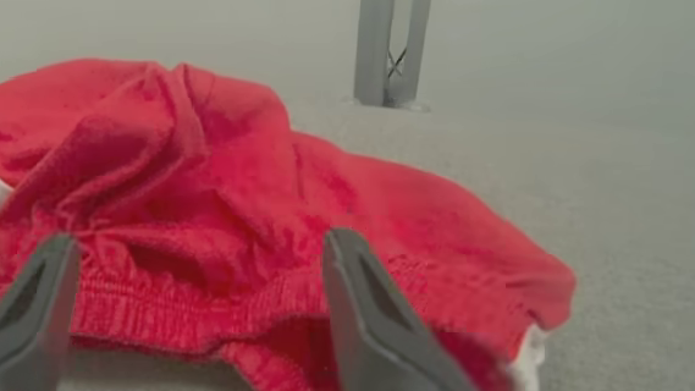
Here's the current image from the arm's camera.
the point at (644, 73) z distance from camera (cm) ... 64.9
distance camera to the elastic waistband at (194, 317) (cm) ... 18.7
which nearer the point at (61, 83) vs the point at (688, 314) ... point at (61, 83)
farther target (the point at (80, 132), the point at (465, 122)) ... point at (465, 122)
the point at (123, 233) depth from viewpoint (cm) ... 18.4
